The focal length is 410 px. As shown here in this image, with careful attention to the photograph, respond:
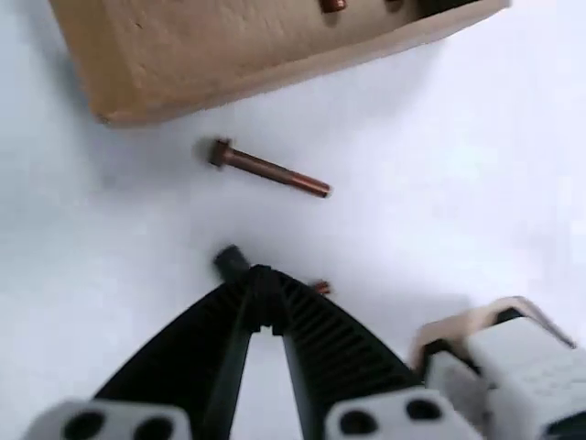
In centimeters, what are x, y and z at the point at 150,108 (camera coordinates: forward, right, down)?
(17.7, -6.1, -4.8)

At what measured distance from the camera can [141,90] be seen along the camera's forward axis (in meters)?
0.234

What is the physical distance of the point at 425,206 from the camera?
10.26 inches

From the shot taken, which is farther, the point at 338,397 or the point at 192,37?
the point at 192,37

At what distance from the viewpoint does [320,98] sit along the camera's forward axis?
24.6 centimetres

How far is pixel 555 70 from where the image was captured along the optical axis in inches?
9.90

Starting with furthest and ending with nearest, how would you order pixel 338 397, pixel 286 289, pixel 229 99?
pixel 229 99, pixel 286 289, pixel 338 397

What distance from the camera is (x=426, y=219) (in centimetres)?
26.2

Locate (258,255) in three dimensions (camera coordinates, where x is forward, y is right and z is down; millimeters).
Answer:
(259, -22, 22)

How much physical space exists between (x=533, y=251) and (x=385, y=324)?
10.7 centimetres

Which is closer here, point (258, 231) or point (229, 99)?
point (229, 99)

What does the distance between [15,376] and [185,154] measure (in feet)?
0.585

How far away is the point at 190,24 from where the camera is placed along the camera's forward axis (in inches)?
9.17

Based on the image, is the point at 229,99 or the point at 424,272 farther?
the point at 424,272

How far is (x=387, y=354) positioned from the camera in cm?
9.4

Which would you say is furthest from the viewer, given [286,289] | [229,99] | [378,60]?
[378,60]

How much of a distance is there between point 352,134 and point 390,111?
2.6 centimetres

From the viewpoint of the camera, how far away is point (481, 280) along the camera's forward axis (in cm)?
27.1

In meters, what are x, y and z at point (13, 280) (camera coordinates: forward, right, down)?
(0.253, -0.171, 0.037)

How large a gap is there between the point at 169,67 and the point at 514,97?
20.6cm

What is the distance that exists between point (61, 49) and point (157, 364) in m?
0.217

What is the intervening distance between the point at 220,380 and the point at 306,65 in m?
0.135

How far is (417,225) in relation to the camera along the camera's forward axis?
0.861ft
